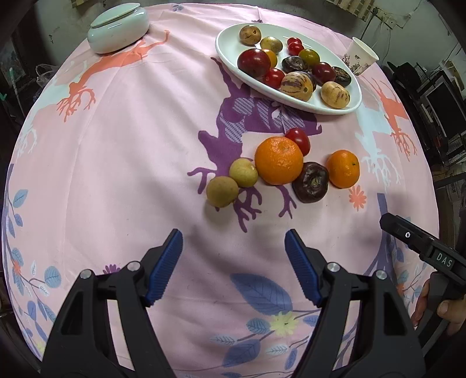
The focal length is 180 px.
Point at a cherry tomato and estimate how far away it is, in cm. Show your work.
Location: (298, 140)
Edges: (289, 128), (310, 150)
Apparent span = sqrt((310 - 289)^2 + (150 - 128)^2) = 30 px
Actual span: about 3.2 cm
Depth = focal length * actual span / apparent span = 180 * 3.2 / 30 = 19.2 cm
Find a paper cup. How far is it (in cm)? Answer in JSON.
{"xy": [359, 57], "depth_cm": 22.3}
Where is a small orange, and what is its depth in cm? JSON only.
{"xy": [343, 168], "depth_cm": 16.8}
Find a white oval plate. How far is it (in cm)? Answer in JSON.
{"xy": [233, 69], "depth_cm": 18.3}
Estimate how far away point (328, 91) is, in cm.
20.0
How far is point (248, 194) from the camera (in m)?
0.175
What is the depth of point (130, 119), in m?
0.180
